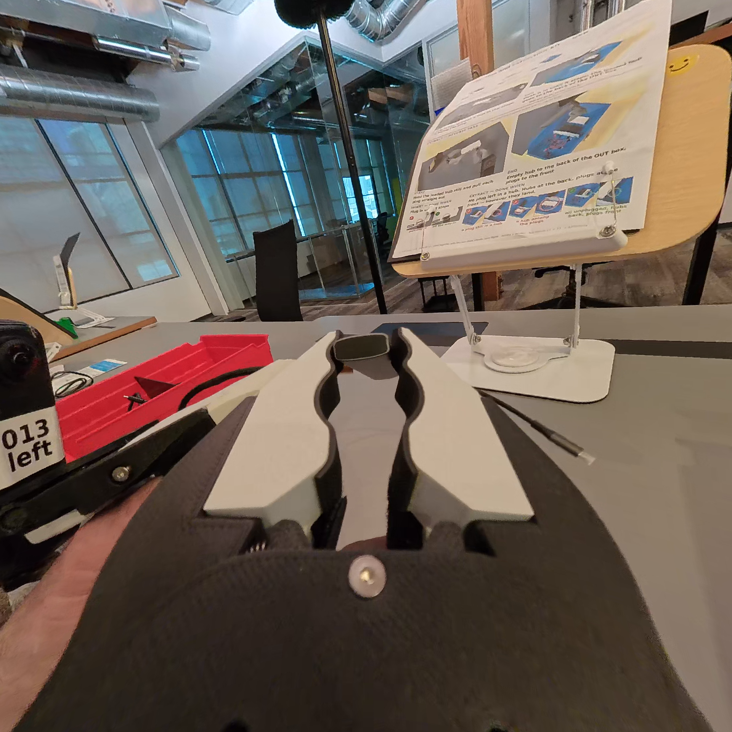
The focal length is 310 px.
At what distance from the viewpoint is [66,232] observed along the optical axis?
3855 mm

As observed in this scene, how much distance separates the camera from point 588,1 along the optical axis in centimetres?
274.3

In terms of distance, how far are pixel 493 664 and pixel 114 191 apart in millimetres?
5943

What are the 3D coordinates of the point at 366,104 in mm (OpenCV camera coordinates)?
(3, -3793, 4457)

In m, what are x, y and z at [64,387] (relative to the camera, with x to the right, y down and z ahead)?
(-0.895, 0.064, 0.911)

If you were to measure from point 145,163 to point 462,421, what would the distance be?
239.26 inches

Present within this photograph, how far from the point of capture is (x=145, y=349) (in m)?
1.161

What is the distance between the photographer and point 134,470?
0.122m

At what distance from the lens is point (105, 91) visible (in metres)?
3.461

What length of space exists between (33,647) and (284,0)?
89.35 inches

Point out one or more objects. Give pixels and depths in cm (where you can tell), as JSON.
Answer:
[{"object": "red tray", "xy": [158, 380]}, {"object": "hub", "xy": [360, 345], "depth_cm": 13.0}, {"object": "silver plug", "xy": [570, 451], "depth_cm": 29.3}, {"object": "table", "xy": [633, 515], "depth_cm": 22.9}]

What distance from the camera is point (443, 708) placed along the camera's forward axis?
38mm

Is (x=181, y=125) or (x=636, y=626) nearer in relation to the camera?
(x=636, y=626)

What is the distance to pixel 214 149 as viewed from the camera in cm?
497.2

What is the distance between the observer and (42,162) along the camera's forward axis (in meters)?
3.643

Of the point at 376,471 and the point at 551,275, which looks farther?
the point at 551,275

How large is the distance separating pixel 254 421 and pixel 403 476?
0.042 metres

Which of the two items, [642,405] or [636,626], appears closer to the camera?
[636,626]
